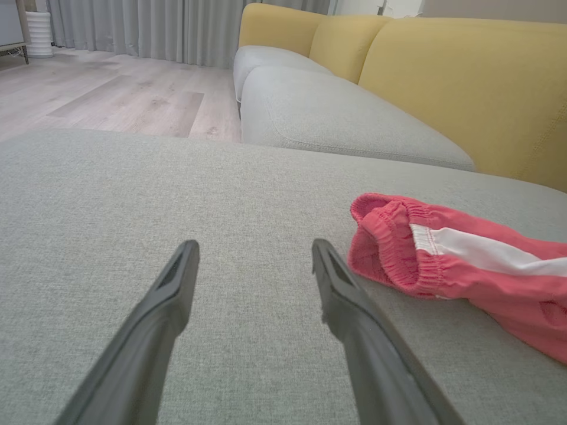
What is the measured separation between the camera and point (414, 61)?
1184mm

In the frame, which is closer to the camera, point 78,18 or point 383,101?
point 383,101

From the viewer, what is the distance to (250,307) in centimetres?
20.1

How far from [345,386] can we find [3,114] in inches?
74.91

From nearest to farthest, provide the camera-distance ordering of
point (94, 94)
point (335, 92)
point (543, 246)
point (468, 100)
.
1. point (543, 246)
2. point (468, 100)
3. point (335, 92)
4. point (94, 94)

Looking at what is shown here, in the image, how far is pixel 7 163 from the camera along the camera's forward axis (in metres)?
0.30

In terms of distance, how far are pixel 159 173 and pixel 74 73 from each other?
2600 mm

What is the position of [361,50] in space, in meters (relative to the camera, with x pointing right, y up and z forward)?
(0.423, 0.885, 1.641)

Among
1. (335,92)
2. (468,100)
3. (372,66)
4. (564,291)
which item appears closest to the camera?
(564,291)

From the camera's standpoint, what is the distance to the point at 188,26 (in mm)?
3184

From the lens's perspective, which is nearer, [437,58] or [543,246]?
[543,246]

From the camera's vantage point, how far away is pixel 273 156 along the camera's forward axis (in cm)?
43.0

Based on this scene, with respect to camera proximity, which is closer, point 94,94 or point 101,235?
point 101,235

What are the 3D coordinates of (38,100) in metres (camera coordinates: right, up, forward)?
(-1.409, 0.657, 1.515)

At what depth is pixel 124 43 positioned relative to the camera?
10.357ft

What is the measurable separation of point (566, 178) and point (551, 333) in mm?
746

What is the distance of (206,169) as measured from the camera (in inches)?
13.80

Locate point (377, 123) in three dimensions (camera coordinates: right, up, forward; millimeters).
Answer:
(243, 235, 792)

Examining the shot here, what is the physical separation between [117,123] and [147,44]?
2403 millimetres

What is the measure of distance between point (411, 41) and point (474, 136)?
0.59 meters

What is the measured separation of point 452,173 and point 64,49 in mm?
4007

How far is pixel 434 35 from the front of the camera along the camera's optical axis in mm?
1099

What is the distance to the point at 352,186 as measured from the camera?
0.38 metres
